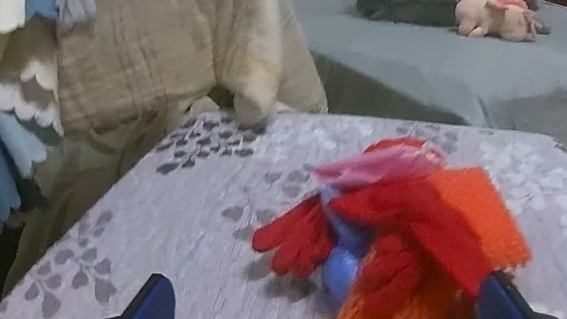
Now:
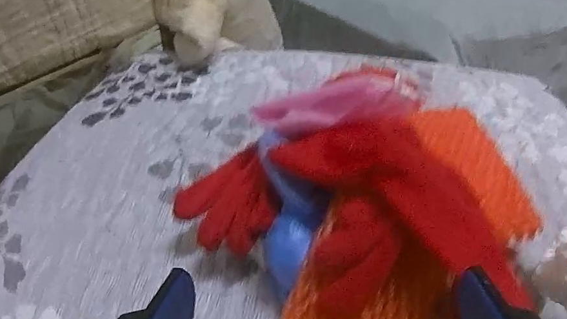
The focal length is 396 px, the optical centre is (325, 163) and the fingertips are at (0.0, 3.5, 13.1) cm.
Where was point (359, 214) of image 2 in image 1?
[394, 246]
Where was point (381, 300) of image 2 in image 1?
[408, 307]
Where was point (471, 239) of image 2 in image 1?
[476, 265]
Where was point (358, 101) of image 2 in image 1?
[393, 165]
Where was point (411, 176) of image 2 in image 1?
[432, 220]
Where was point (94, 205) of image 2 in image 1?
[176, 239]
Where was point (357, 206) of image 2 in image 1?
[392, 240]
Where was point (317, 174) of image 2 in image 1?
[363, 218]
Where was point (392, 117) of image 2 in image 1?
[418, 177]
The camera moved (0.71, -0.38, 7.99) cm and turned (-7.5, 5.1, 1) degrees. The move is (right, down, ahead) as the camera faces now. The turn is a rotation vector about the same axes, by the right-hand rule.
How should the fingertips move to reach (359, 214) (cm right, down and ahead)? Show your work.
Match in image 1: (394, 246)
Lens distortion: small
Without the rotation = (394, 246) rotated by (7.5, -5.1, -1) degrees = (358, 192)
Disparity in y = 192 − 214 = -22 px
Pixels from centre = 192 − 163 = 29 px
Depth = (focal length × move down − pixels from centre × move ahead) / disparity = (396 × (-0.38) − 29 × 7.99) / (-22) = (-150.48 − 231.71) / (-22) = -382.19 / (-22) = 17.4 cm
Right of the camera = (x − centre x) × depth / focal length = (359 − 325) × 17.4 / 396 = 1.5 cm
Down from the camera = (y − centre y) × depth / focal length = (214 − 163) × 17.4 / 396 = 2.2 cm
Offset = (right, down, depth) − fingertips = (1.5, 2.2, 17.4) − (0.0, 3.5, 13.1) = (1.5, -1.3, 4.3) cm
Would closing now pinch that exact spot? no
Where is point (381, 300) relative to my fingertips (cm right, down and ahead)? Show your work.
Match in image 1: (408, 307)
Lens distortion: too large to triangulate
Depth by eye ≈ 17.4 cm
Right of the camera ≈ 2.6 cm
Down from the camera ≈ 6.3 cm
Offset = (right, down, depth) − fingertips = (2.6, 6.3, 17.4) − (0.0, 3.5, 13.1) = (2.6, 2.8, 4.3) cm
Would closing now pinch that exact spot? no
